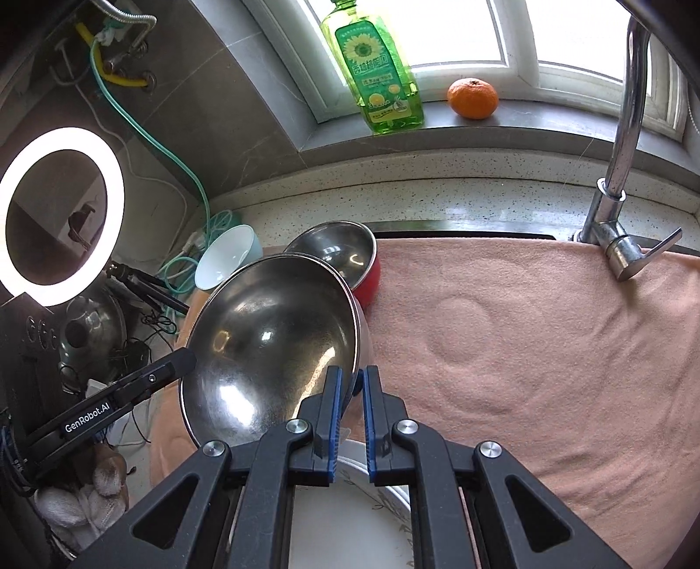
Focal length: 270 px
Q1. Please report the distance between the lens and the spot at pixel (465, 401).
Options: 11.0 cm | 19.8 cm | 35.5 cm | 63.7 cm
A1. 19.8 cm

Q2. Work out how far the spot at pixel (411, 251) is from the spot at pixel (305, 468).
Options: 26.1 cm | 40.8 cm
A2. 26.1 cm

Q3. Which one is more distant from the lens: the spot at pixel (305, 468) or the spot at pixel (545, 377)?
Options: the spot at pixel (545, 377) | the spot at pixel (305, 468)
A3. the spot at pixel (545, 377)

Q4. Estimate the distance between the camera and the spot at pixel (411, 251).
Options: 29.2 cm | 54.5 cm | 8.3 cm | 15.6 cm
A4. 29.2 cm

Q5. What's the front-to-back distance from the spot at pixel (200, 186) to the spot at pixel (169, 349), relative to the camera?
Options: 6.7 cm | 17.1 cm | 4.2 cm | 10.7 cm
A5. 6.7 cm

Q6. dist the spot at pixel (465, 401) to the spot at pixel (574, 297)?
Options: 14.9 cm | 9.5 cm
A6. 14.9 cm

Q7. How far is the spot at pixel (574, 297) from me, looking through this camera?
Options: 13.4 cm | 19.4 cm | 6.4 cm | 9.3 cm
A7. 19.4 cm

